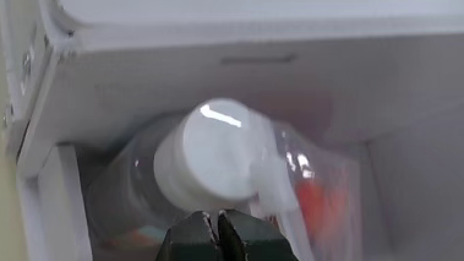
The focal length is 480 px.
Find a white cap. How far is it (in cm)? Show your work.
Position in the image: (203, 162)
Edge pixels: (162, 142), (252, 167)
Span in the image = √((252 - 162)² + (167 - 142)²) = 93 px
True span ≈ 2.3 cm
Distance = focal length × true span / span in the image = 480 × 2.3 / 93 = 11.9 cm
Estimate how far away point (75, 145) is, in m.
0.15
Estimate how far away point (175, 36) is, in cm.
9.6
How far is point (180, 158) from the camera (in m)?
0.11
